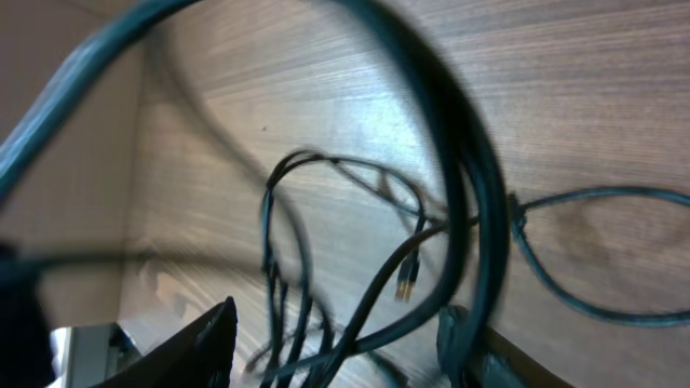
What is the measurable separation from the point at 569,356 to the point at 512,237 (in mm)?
82

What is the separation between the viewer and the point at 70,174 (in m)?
0.71

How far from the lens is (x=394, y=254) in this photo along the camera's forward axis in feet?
1.05

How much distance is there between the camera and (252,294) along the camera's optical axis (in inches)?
18.21

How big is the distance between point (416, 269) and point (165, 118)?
0.60m

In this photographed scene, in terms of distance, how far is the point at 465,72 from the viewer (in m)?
0.28

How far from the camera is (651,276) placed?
0.20m

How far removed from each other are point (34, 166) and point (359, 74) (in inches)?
27.54

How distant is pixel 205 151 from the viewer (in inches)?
22.25

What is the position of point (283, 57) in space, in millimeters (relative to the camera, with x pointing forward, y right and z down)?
(442, -78, -173)

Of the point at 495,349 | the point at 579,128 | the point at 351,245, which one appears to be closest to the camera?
the point at 495,349

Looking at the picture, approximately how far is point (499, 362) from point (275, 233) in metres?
0.39

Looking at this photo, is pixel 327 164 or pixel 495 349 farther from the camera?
pixel 327 164

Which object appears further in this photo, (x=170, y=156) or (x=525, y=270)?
(x=170, y=156)

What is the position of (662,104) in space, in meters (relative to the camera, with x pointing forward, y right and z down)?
(0.203, 0.184, -0.052)

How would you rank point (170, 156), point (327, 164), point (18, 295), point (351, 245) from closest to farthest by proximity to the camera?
point (18, 295) → point (351, 245) → point (327, 164) → point (170, 156)

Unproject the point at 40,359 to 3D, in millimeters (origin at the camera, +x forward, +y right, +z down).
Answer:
(153, -135, 73)

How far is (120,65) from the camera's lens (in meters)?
0.74

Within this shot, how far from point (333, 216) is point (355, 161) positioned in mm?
64

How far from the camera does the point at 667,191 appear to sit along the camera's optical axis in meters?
0.20

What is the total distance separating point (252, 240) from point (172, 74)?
41.5 cm

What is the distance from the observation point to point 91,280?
30.65 inches

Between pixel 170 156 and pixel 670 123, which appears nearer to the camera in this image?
pixel 670 123
